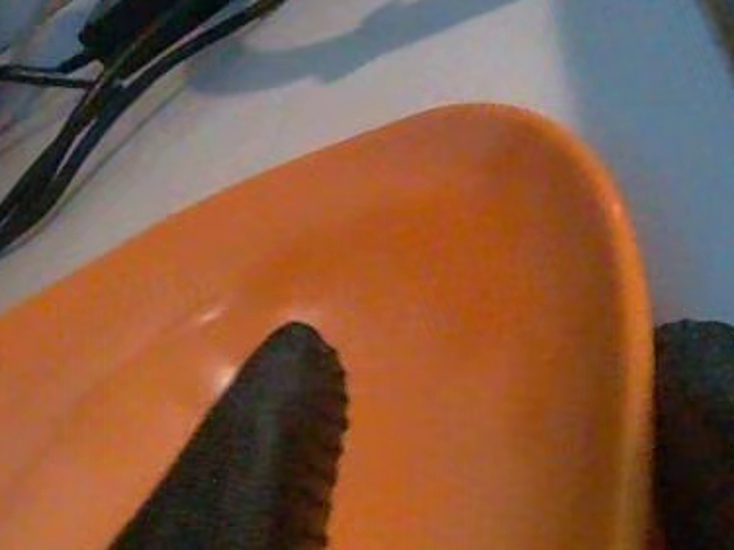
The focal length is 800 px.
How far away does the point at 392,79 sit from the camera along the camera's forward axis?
0.238m

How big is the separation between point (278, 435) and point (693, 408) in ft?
0.137

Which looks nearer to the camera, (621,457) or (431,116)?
(621,457)

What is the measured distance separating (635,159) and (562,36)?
61 mm

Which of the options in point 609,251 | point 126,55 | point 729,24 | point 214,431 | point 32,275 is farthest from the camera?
point 126,55

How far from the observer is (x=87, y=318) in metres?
0.233

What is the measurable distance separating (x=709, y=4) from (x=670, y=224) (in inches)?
2.57

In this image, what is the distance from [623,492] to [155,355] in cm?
16.3

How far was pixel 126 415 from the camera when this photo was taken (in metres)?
0.212

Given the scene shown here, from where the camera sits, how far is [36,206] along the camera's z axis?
354 millimetres

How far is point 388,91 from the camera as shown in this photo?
233 mm

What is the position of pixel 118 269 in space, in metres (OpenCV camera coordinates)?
(-0.070, -0.001, 0.230)

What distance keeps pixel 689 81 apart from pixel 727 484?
0.346ft

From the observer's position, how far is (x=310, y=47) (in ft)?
0.972

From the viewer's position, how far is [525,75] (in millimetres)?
193

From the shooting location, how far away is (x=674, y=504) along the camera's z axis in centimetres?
8.1

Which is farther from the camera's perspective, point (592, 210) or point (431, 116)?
point (431, 116)

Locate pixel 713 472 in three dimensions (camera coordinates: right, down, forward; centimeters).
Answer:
(3.3, 1.9, 7.2)

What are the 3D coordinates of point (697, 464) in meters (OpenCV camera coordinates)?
(0.033, 0.019, 0.076)

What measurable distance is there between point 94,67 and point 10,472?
28.5cm

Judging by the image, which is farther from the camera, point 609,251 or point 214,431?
point 609,251

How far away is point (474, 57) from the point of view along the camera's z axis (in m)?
0.215

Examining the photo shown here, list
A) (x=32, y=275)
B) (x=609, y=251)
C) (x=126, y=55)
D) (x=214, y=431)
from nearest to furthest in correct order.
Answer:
(x=214, y=431) < (x=609, y=251) < (x=32, y=275) < (x=126, y=55)
